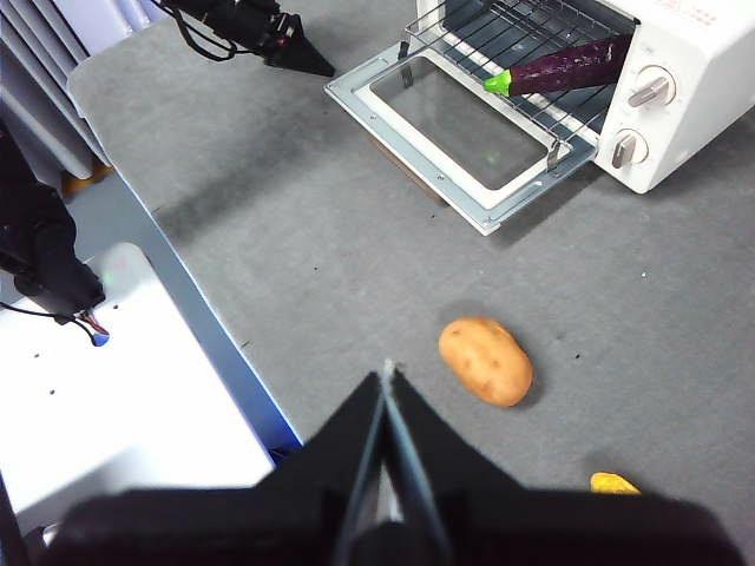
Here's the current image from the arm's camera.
Prompt: Whats the length of the potato near (484,362)
Measure in cm. Leave out the unit.
Response: 9

Prompt: How far should the jaws open to grab the potato near (484,362), in cm? Leave out the unit.
Response: 6

Prompt: Which is nearer to the camera, would you say: the potato near (484,362) or the open door near (454,124)?
Response: potato

Prompt: Measure the straight-line distance from the potato near (484,362) to the open door near (454,124). Measure in cm. Leave out the unit.
Response: 33

